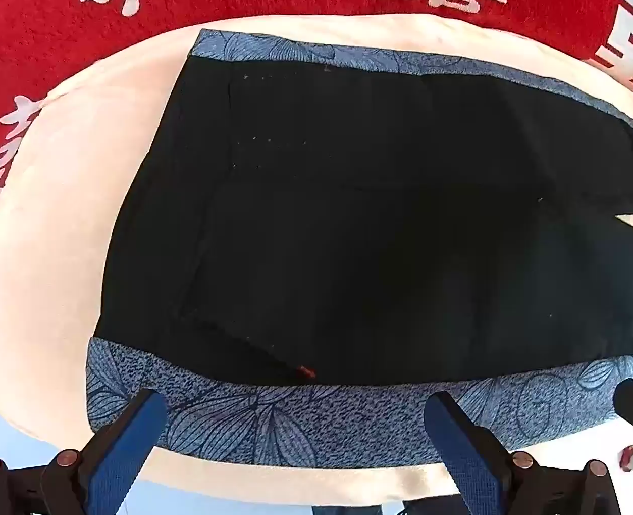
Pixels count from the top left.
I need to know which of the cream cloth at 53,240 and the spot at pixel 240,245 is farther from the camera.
cream cloth at 53,240
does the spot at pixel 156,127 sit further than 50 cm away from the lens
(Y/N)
N
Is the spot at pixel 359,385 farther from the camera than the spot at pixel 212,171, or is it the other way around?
spot at pixel 212,171
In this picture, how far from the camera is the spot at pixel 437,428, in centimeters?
9.2
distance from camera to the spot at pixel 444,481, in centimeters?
17.5
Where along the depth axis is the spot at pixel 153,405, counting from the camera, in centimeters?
8.8
